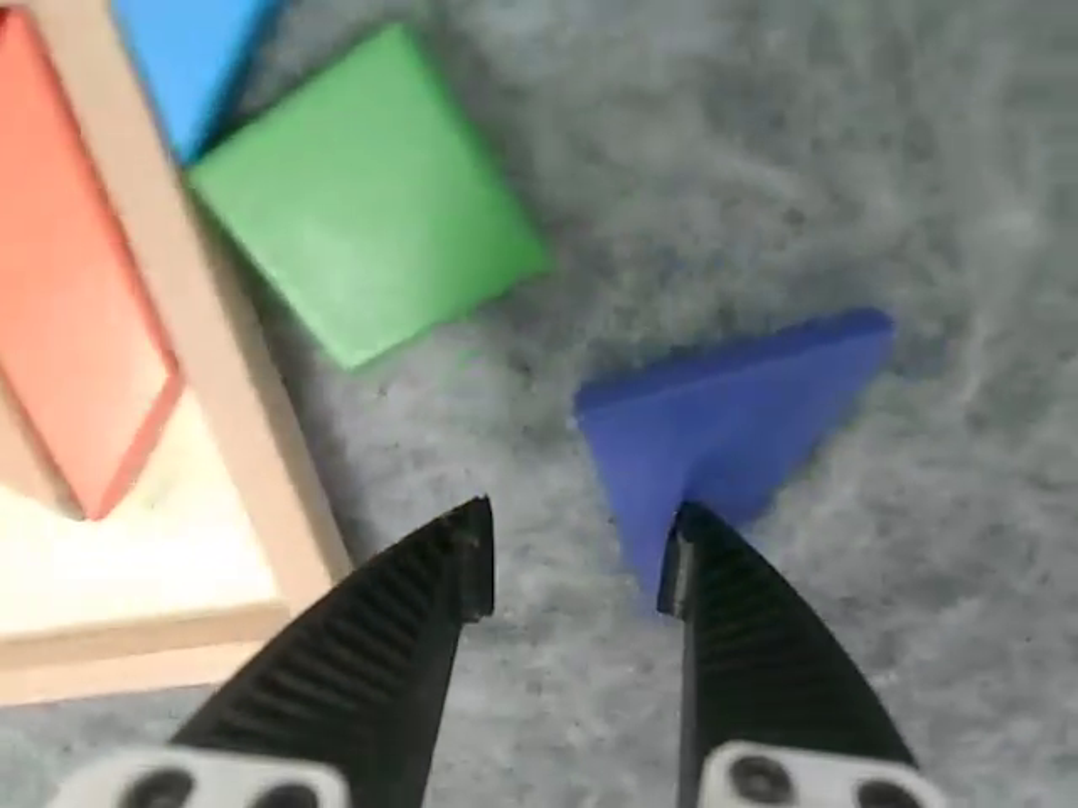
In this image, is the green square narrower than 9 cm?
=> Yes.
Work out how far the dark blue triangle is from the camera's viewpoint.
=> 11.9 cm.
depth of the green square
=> 10.1 cm.
